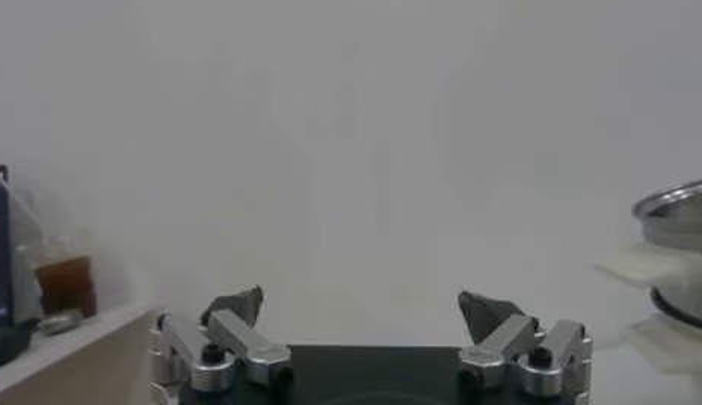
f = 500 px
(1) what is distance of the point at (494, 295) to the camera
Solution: 70.7 cm
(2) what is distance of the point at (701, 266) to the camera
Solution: 32.2 cm
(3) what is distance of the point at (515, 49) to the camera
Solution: 68.5 cm
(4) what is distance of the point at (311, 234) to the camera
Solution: 73.8 cm
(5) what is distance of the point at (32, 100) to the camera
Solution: 78.5 cm
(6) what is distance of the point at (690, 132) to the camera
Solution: 66.7 cm
